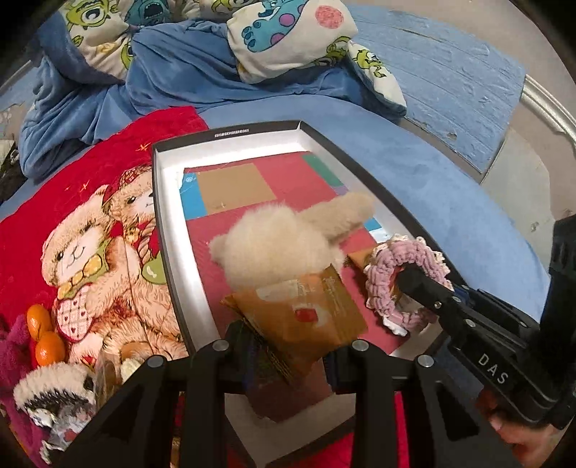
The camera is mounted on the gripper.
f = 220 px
Looking through the camera, the spot at (160, 302) is about 0.150 meters away.
The camera sees the spot at (251, 187) at a depth of 0.226 meters.
The camera sees the spot at (134, 263) at a depth of 0.167 meters.
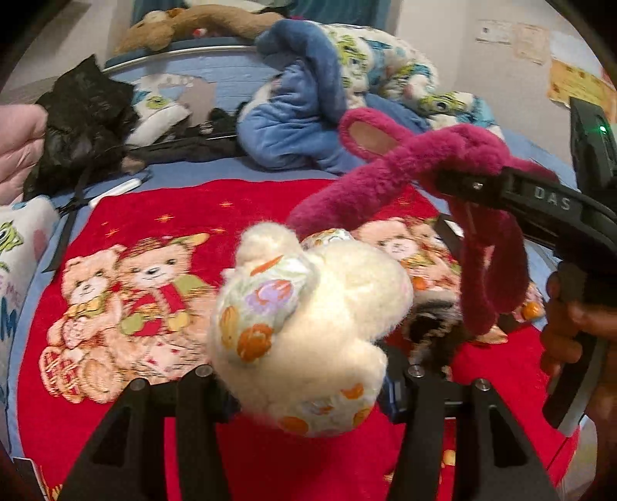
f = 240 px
Looking through the camera, the spot at (187, 191) is about 0.477 meters away.
The camera sees the spot at (279, 409) at a depth of 0.068 meters.
The camera sees the spot at (328, 369) at a depth of 0.065 meters.
